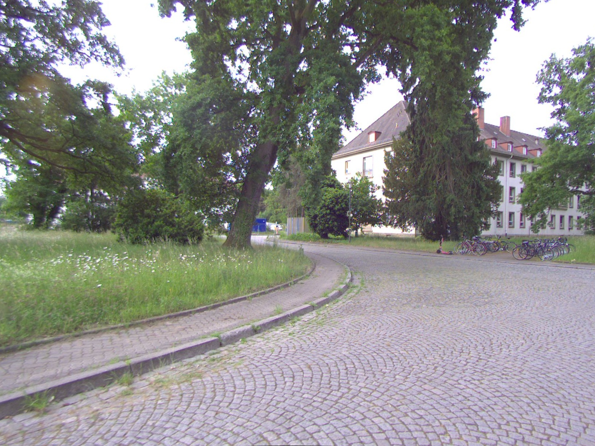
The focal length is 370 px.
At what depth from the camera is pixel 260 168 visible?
16.7 m

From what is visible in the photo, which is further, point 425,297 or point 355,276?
point 355,276

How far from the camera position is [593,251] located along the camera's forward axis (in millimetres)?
18624

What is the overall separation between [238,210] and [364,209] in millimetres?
21775

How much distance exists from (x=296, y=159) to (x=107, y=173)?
16.7 meters

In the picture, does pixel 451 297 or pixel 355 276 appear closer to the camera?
pixel 451 297

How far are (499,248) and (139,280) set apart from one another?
25263 mm

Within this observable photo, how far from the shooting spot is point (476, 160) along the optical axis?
92.8ft

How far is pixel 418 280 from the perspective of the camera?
421 inches

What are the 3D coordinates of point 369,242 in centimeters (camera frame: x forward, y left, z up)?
(3042, -595, -157)

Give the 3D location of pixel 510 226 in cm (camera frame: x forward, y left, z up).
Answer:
(5384, -3100, -54)

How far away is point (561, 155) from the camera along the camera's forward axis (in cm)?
3554

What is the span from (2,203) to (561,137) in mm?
56612

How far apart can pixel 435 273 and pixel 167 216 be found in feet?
57.5

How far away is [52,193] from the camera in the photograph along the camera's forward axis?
39.4 metres

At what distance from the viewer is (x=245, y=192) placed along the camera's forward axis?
706 inches

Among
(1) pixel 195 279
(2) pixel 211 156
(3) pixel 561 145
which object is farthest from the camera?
(3) pixel 561 145

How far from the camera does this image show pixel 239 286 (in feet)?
25.8

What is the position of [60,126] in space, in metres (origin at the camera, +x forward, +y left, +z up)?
(17.99, 11.74, 4.58)

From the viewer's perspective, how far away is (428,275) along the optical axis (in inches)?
463

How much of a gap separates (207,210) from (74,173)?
10.5 meters

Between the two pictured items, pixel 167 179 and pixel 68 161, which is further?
pixel 68 161

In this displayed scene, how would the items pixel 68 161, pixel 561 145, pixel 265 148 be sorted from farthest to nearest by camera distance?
pixel 561 145, pixel 68 161, pixel 265 148
